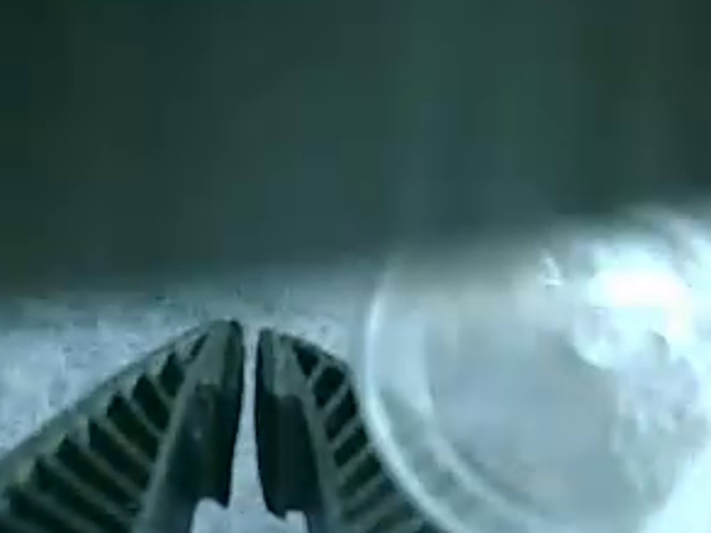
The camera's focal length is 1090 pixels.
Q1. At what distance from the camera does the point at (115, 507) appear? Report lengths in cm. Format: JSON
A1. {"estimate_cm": 9.9}

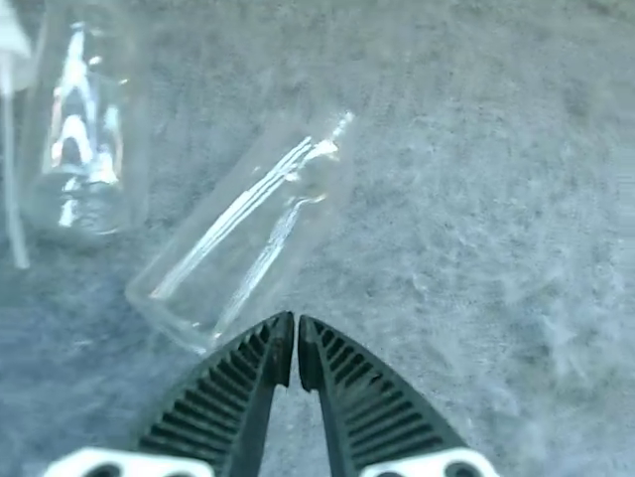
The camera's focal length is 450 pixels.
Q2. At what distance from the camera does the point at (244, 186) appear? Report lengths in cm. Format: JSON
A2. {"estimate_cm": 19.4}

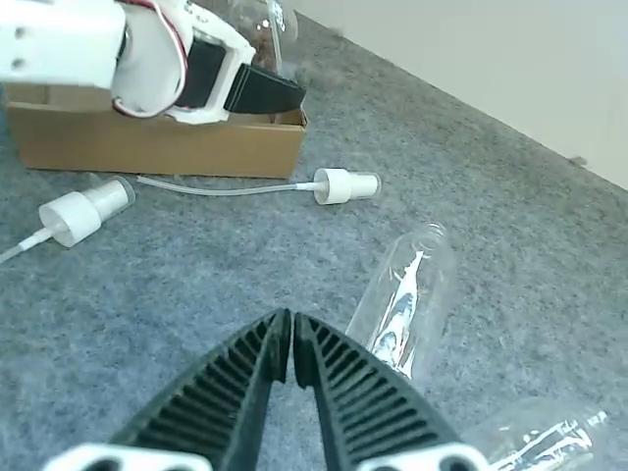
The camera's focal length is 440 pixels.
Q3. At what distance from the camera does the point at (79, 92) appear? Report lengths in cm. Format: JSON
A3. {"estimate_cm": 29.5}

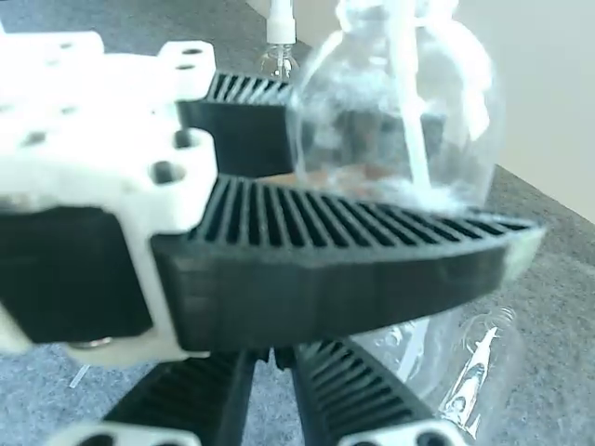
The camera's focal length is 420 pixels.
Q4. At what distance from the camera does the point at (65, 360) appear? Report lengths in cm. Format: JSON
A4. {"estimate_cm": 23.3}

